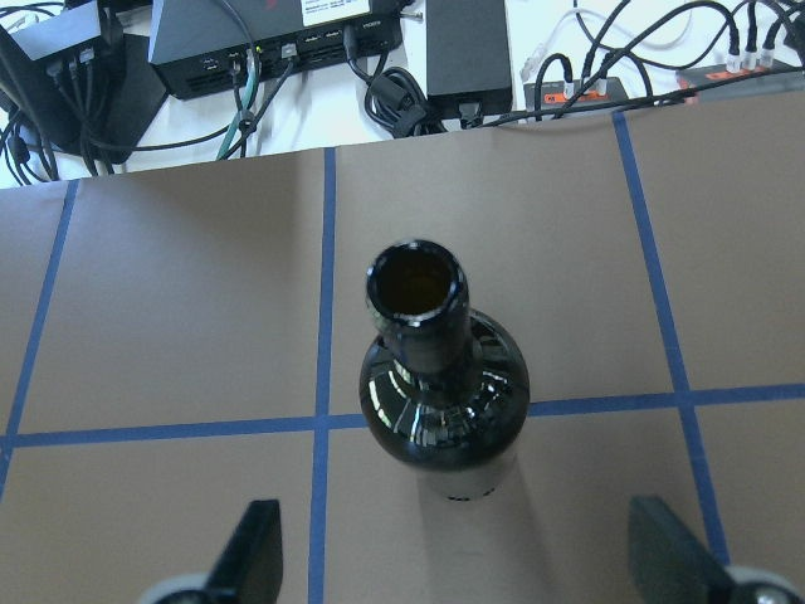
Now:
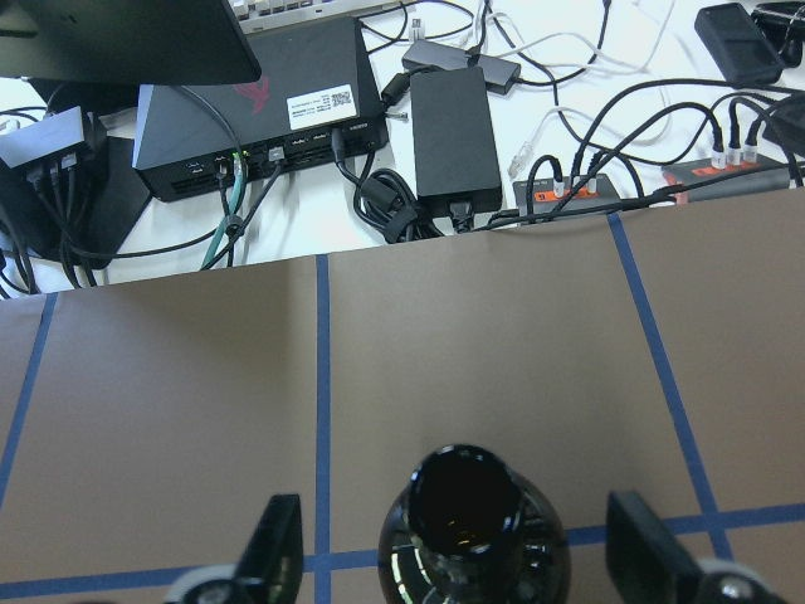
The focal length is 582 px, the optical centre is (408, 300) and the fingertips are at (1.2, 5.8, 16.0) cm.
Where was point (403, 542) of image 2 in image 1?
[379, 371]
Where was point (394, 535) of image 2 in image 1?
[372, 368]
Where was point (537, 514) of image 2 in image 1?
[505, 353]
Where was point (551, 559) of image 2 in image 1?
[511, 392]
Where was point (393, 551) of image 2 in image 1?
[370, 380]
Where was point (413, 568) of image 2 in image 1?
[389, 389]
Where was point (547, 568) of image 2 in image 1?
[506, 399]
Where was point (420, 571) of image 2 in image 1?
[396, 390]
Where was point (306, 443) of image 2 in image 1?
[309, 320]
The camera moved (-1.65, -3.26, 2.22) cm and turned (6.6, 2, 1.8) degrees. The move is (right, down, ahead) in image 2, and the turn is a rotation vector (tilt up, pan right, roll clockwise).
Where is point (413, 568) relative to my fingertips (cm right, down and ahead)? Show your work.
Match in image 1: (389, 389)
Lens distortion: small
With the camera's turn undone = (389, 389) rotated by (-6.6, -2, -1.8) degrees = (372, 460)
Shift in y = 460 - 568 = -108 px
Pixels from centre = 460 - 300 = 160 px
Depth = (focal length * move down - pixels from centre * move ahead) / shift = (582 * (-3.26) - 160 * 2.22) / (-108) = (-1897.32 - 355.2) / (-108) = -2252.52 / (-108) = 20.9 cm
Right of the camera = (x - centre x) * depth / focal length = (413 - 408) * 20.9 / 582 = 0.2 cm
Down from the camera = (y - centre y) * depth / focal length = (568 - 300) * 20.9 / 582 = 9.6 cm
From the fingertips = (right, down, depth) - fingertips = (0.2, 9.6, 20.9) - (1.2, 5.8, 16.0) = (-1.0, 3.8, 4.9) cm
Between the fingers? no
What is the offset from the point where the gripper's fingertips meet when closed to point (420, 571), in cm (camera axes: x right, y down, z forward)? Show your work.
Match in image 1: (396, 390)
Lens distortion: small
With the camera's turn undone = (396, 390) rotated by (-6.6, -2, -1.8) degrees = (379, 461)
Shift in y = 461 - 571 = -110 px
Pixels from centre = 461 - 300 = 161 px
Depth = (focal length * move down - pixels from centre * move ahead) / shift = (582 * (-3.26) - 161 * 2.22) / (-110) = (-1897.32 - 357.42) / (-110) = -2254.74 / (-110) = 20.5 cm
Right of the camera = (x - centre x) * depth / focal length = (420 - 408) * 20.5 / 582 = 0.4 cm
Down from the camera = (y - centre y) * depth / focal length = (571 - 300) * 20.5 / 582 = 9.5 cm
From the fingertips = (right, down, depth) - fingertips = (0.4, 9.5, 20.5) - (1.2, 5.8, 16.0) = (-0.8, 3.7, 4.5) cm
Between the fingers? no
